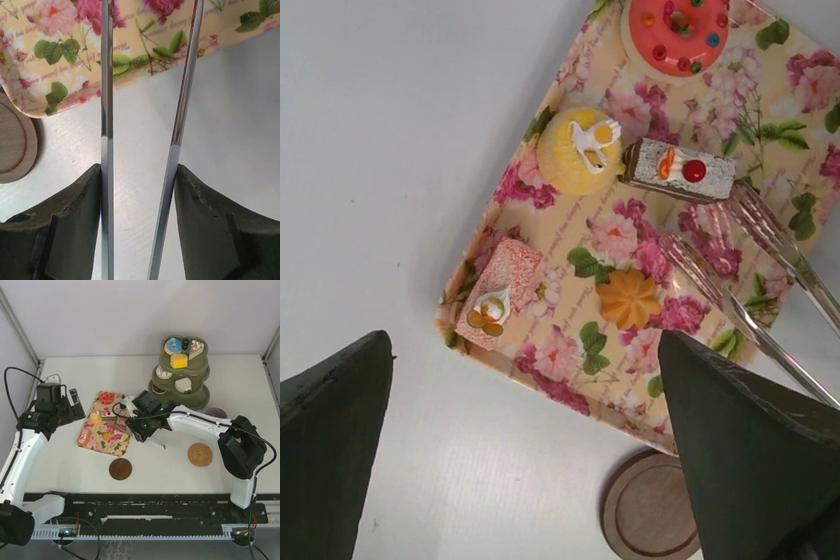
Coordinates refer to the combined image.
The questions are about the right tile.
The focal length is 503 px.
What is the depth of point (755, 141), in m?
0.349
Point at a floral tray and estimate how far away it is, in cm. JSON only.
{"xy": [781, 111], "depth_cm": 35.1}
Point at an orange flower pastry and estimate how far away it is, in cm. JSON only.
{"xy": [628, 299], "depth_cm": 34.0}
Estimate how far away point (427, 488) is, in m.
0.336
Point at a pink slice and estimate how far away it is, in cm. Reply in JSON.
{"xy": [499, 294], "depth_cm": 29.2}
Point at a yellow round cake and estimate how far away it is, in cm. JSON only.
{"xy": [578, 151], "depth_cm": 29.8}
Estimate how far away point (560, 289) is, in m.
0.335
